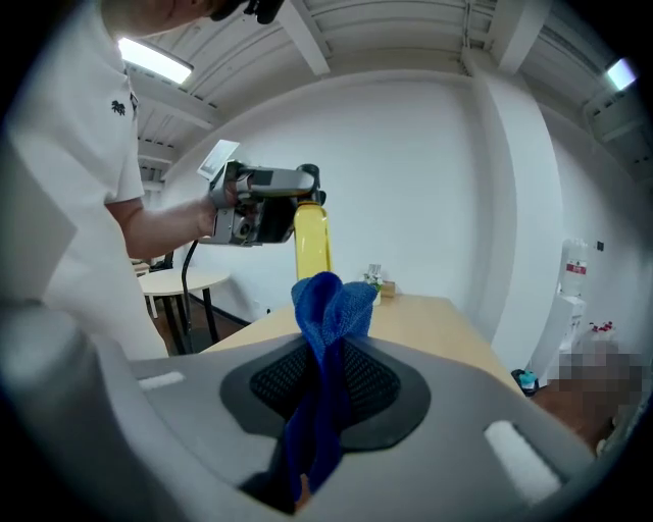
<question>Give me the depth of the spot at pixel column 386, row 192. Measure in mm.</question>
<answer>1002 mm</answer>
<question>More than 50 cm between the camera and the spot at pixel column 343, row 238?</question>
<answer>Yes</answer>
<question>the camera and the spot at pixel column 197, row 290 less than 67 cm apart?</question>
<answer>No</answer>
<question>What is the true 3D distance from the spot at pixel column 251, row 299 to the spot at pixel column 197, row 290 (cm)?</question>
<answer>68.6 cm</answer>
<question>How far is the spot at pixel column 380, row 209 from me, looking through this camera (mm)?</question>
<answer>1032 mm</answer>
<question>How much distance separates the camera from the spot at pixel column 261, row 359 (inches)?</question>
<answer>2.6 in</answer>
